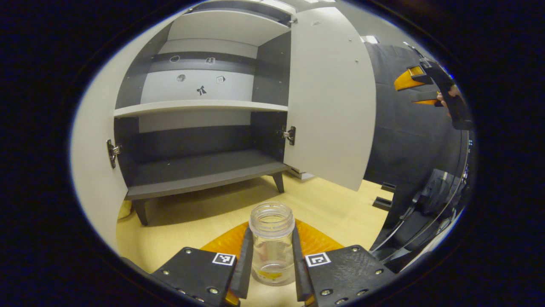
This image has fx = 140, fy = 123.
(1) Estimate the distance that separates pixel 269,97 and pixel 243,198. Answer in inches. Tell me briefly.
Solution: Between pixel 269,97 and pixel 243,198, the distance is 17.1 inches.
(2) From pixel 317,117, how far is pixel 257,143 in inches? Tell me briefly.
Solution: From pixel 317,117 to pixel 257,143 it is 12.1 inches.
(3) Pixel 269,97 — depth in inches? Tell me briefly.
Solution: The range from the camera to pixel 269,97 is 19.6 inches.
(4) Taking depth into account, what's the distance between pixel 265,140 and pixel 357,228 in inches? Tell me briefly.
Solution: The distance separating pixel 265,140 and pixel 357,228 is roughly 18.6 inches.
